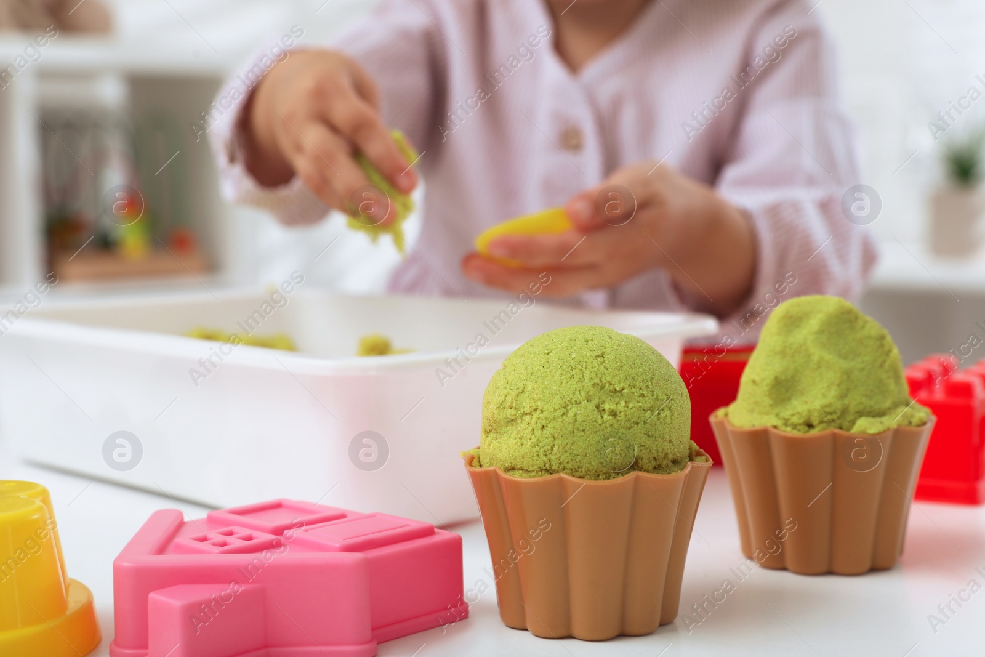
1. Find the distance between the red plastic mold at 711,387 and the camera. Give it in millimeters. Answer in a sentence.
I'd say 587 mm.
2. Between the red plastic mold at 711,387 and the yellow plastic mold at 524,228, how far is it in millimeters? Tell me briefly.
Roughly 102 mm in a straight line.
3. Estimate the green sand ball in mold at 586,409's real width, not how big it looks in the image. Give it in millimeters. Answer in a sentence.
I'd estimate 60 mm.
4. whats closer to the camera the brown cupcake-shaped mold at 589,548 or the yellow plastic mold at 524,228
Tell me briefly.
Closer: the brown cupcake-shaped mold
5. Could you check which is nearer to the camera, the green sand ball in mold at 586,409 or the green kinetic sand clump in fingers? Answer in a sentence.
That's the green sand ball in mold.
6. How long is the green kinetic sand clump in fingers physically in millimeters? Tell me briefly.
Maybe 48 mm.
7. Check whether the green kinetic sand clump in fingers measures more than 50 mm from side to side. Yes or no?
No
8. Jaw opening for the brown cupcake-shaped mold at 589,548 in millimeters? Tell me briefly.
Roughly 58 mm.
